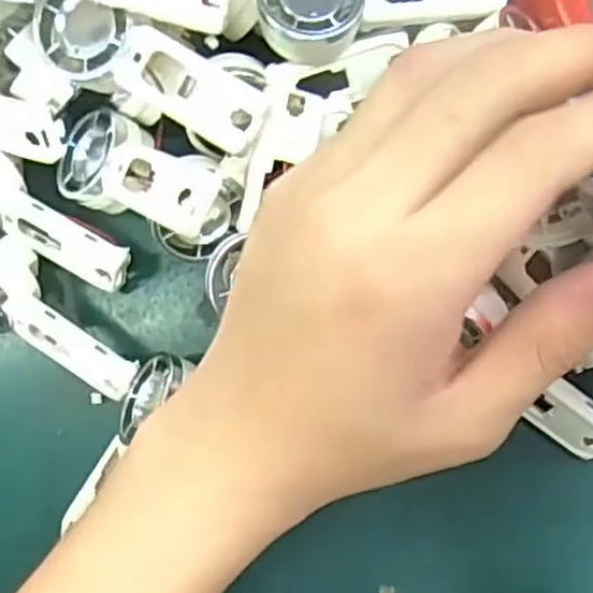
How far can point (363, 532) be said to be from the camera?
28.8cm

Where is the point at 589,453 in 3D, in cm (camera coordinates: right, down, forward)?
(11.1, 6.0, 26.5)

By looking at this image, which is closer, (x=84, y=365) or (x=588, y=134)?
(x=588, y=134)

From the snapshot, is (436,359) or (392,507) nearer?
(436,359)

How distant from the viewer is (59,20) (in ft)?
0.894

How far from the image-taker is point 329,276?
166mm

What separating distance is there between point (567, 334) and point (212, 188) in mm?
136

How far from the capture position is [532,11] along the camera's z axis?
275 mm

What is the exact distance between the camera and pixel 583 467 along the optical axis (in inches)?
10.66

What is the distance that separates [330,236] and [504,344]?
49 millimetres

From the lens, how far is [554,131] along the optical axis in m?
0.156

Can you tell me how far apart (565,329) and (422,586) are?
16.4cm

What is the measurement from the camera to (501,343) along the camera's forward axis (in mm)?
169

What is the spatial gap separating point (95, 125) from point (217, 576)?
189mm

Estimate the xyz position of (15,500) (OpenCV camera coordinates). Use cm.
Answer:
(-12.4, 9.0, 32.6)

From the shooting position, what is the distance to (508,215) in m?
0.157

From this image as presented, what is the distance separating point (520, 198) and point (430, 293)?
0.029 metres

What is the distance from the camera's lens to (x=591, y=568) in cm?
27.2

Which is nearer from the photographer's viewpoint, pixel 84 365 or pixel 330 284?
pixel 330 284

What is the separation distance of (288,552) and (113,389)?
99mm

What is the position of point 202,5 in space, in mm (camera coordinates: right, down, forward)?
(-32, -100, 253)
